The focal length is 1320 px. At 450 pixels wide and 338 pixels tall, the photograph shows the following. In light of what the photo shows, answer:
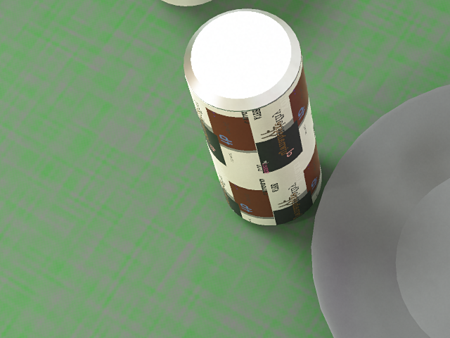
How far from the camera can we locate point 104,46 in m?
0.758

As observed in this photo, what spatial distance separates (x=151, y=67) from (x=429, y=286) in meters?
0.204

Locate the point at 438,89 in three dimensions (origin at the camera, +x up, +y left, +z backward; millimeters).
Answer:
(41, -111, -688)

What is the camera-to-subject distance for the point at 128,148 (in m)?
0.727

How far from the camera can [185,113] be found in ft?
2.400

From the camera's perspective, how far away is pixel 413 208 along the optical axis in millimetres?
683

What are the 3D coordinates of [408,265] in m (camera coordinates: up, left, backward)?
(-0.049, -0.093, -0.670)

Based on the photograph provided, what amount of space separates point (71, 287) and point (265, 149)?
5.81 inches

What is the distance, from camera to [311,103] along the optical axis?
0.723 m

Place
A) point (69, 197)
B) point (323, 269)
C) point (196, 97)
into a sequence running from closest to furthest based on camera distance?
point (196, 97) < point (323, 269) < point (69, 197)

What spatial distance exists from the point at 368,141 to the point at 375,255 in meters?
0.059

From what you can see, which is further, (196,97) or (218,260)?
(218,260)

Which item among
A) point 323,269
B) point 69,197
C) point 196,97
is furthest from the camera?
point 69,197

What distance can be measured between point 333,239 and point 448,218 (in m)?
0.063

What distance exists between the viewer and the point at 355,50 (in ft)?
2.409

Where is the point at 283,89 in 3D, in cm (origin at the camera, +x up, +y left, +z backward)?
(3.5, -2.5, -57.9)

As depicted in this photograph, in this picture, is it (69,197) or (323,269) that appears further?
(69,197)

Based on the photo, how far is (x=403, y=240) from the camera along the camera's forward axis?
0.676 metres

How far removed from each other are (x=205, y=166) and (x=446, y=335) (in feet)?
0.524

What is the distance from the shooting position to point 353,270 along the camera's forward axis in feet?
2.171

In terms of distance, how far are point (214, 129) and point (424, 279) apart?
142 millimetres

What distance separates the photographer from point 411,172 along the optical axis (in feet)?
2.252
